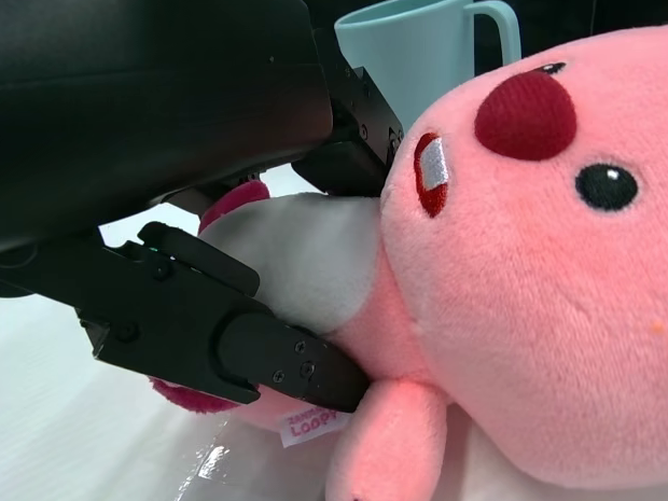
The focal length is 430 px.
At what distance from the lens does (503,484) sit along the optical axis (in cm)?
11.2

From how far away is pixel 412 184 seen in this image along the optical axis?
0.292 feet

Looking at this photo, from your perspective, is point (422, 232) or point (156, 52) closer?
point (156, 52)

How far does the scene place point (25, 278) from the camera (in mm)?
64

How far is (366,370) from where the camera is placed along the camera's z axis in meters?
0.107

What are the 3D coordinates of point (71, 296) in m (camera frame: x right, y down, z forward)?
(-0.042, 0.007, 0.069)

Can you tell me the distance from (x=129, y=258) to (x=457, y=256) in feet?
0.195

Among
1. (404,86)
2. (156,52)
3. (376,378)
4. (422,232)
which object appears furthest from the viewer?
(404,86)

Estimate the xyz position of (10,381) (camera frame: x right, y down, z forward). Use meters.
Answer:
(-0.150, 0.061, 0.198)

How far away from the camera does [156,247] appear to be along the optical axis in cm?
8.1

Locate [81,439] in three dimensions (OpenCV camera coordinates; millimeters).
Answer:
(-95, 71, 161)

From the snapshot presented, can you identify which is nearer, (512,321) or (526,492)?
(512,321)

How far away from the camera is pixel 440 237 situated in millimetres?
82

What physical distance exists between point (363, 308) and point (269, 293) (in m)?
0.023

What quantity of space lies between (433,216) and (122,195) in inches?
2.16

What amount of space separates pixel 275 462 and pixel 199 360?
7.1 cm

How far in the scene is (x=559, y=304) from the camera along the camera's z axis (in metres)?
0.071

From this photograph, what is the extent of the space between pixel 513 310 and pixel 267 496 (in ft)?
0.319

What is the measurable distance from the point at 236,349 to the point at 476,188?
0.057 metres

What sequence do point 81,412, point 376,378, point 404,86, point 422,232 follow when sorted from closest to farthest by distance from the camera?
1. point 422,232
2. point 376,378
3. point 81,412
4. point 404,86

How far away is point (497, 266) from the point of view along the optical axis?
0.249 feet

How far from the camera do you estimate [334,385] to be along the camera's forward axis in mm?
104

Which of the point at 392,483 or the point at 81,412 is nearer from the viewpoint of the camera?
the point at 392,483
